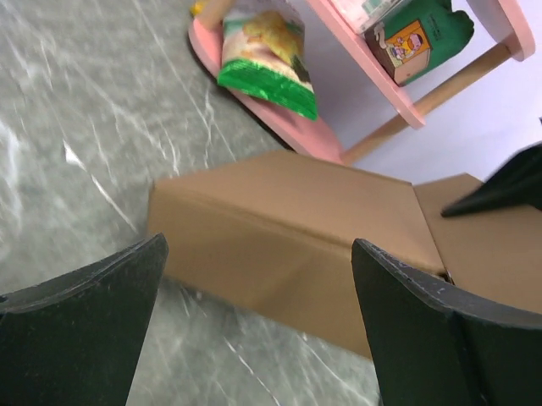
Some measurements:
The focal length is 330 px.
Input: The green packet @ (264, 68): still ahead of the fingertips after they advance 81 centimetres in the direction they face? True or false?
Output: false
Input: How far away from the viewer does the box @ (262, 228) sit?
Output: approximately 18 centimetres
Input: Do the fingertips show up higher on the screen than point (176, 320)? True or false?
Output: true
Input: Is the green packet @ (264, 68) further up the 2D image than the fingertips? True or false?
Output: true
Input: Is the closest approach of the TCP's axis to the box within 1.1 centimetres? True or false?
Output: false
